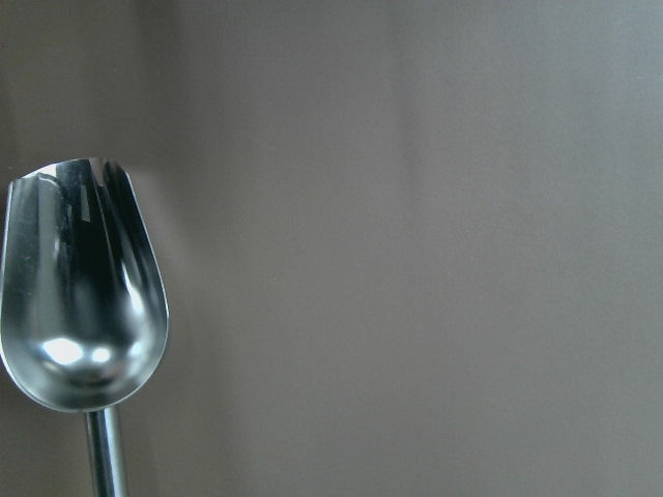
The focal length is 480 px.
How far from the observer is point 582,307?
1.078 ft

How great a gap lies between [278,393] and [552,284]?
0.201m

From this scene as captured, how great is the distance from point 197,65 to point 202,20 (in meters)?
0.027

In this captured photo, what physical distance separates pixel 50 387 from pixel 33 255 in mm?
77

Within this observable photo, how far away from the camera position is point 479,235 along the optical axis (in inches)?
12.52

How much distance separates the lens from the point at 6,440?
32.1 centimetres

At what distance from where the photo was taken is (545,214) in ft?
1.044

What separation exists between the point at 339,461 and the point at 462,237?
6.99 inches

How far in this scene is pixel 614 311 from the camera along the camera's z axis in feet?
1.084

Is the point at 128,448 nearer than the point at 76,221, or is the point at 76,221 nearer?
the point at 76,221

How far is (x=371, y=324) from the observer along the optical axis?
32.3 centimetres

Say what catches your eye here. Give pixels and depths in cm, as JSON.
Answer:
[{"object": "metal scoop", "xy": [83, 290], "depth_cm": 28.2}]

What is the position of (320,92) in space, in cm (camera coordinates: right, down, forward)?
(-0.8, -9.7, 30.0)

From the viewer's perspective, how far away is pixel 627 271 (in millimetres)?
326

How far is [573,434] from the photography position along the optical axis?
1.123 ft

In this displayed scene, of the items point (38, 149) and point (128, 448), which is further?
point (128, 448)

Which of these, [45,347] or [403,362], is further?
[403,362]

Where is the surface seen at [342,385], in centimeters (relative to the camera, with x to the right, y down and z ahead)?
(0.7, 9.5, 32.8)
